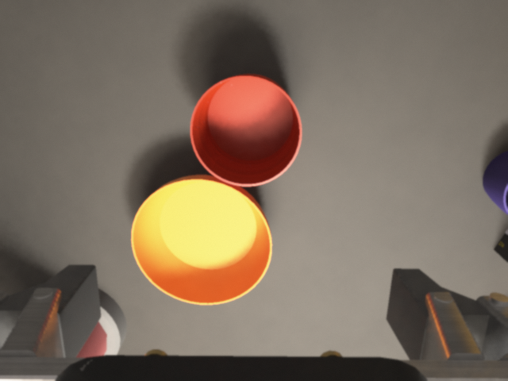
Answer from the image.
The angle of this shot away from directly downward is 21 deg.
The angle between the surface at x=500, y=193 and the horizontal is 90 deg.
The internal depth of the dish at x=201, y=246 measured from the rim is 3.1 cm.
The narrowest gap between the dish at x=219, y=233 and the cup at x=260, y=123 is 1.0 cm.
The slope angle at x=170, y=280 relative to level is 77 deg.
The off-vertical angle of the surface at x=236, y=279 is 24 deg.
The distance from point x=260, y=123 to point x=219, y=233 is 9.7 cm.
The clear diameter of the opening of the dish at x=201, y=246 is 10.2 cm.
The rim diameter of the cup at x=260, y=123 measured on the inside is 6.6 cm.
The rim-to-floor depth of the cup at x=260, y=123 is 4.7 cm.
